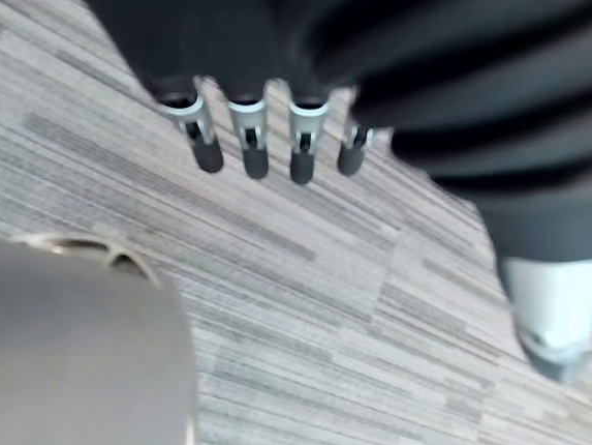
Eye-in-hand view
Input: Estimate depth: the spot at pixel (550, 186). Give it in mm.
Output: 113 mm.
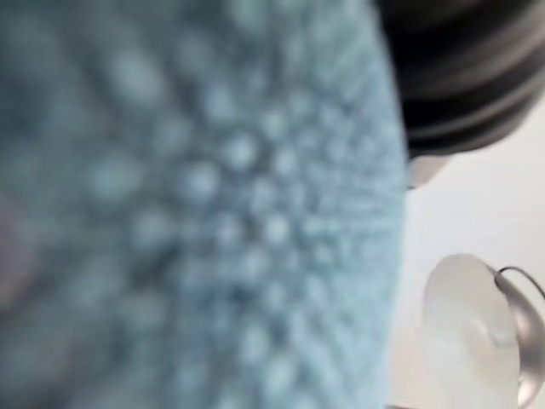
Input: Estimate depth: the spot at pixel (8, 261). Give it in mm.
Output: 32 mm.
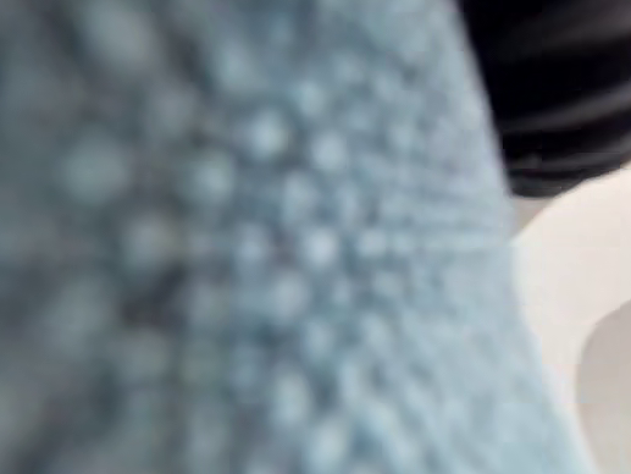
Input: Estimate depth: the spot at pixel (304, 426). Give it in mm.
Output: 50 mm.
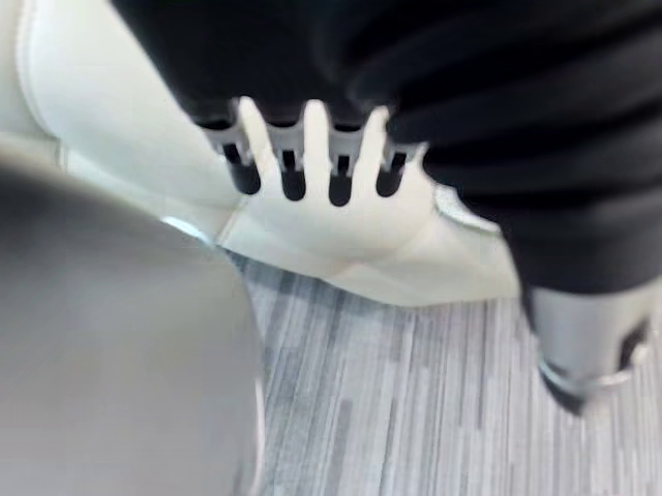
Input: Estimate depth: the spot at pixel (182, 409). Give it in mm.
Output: 146 mm.
